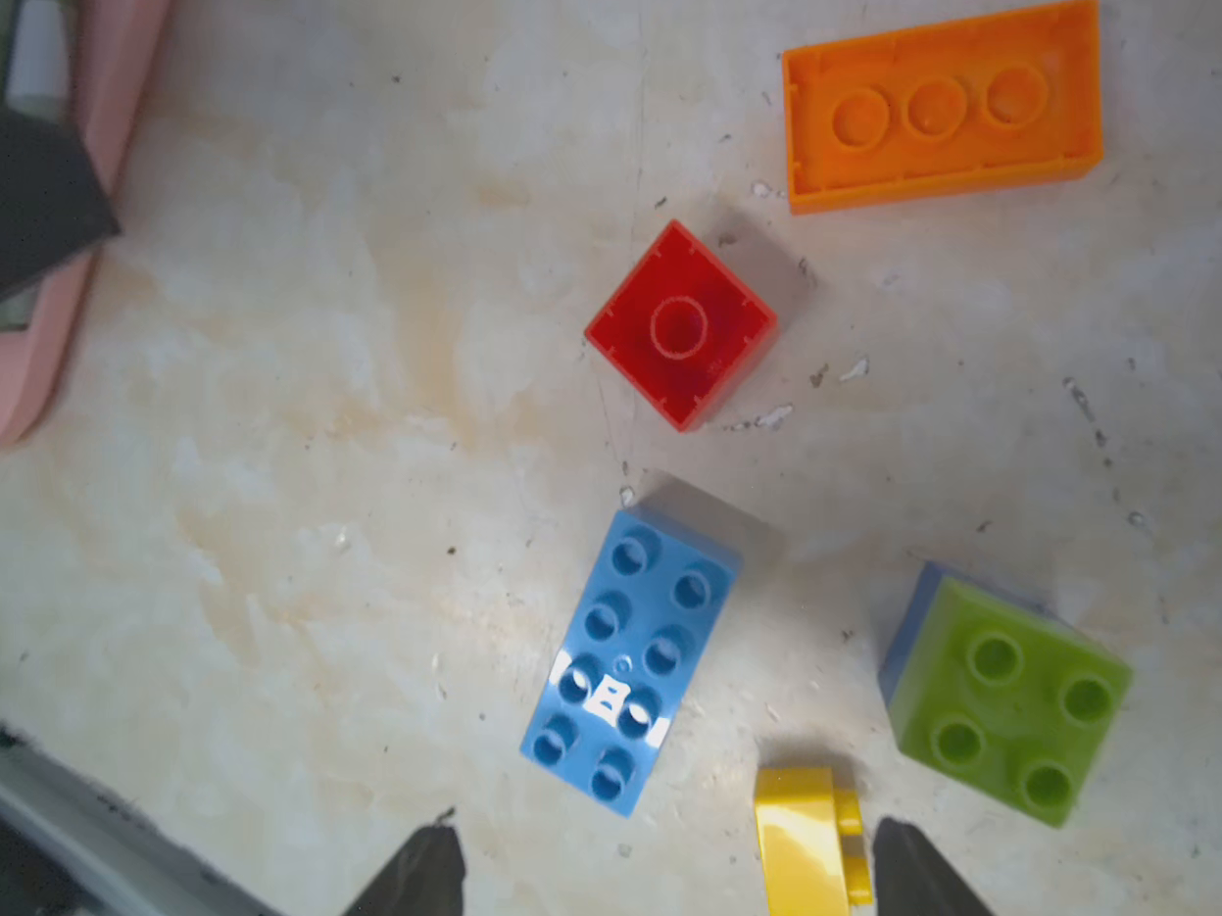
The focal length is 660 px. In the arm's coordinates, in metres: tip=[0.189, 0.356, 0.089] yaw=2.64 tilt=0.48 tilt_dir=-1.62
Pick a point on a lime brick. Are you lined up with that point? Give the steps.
Lime brick: at (1005, 695)
Where the gripper would land: (740, 663)
Offset right in the picture ≈ 0.054 m
Offset up in the picture ≈ 0.010 m (measured in the arm's xy plane; from this camera angle, the point appears below the landing spot)
Picture right, in the arm's axes = (cos(yaw), sin(yaw)) = (cos(2.64), sin(2.64)) = (-0.877, 0.481)
Picture up, in the arm's axes = (-sin(yaw), cos(yaw)) = (-0.481, -0.877)
Move = offset right × picture right + offset up × picture up = 0.054 × (-0.877, 0.481) + 0.010 × (-0.481, -0.877) = (-0.052, 0.017) m
Target = tip + move = (0.189, 0.356) + (-0.052, 0.017) = (0.137, 0.373) m
Length of the move = √((-0.052)² + 0.017²) = 0.055 m
Lined up (within 0.02 m)? 0.055 ≥ 0.02, so no
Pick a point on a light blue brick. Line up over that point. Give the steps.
Light blue brick: at (665, 572)
Where the gripper would land: (740, 663)
Offset right in the picture ≈ -0.015 m
Offset up in the picture ≈ 0.025 m
Picture right, in the arm's axes = (cos(yaw), sin(yaw)) = (cos(2.64), sin(2.64)) = (-0.877, 0.481)
Picture up, in the arm's axes = (-sin(yaw), cos(yaw)) = (-0.481, -0.877)
Move = offset right × picture right + offset up × picture up = -0.015 × (-0.877, 0.481) + 0.025 × (-0.481, -0.877) = (0.001, -0.029) m
Target = tip + move = (0.189, 0.356) + (0.001, -0.029) = (0.190, 0.327) m
Length of the move = √(0.001² + (-0.029)²) = 0.029 m
Already lined up (within 0.02 m)? 0.029 ≥ 0.02, so no
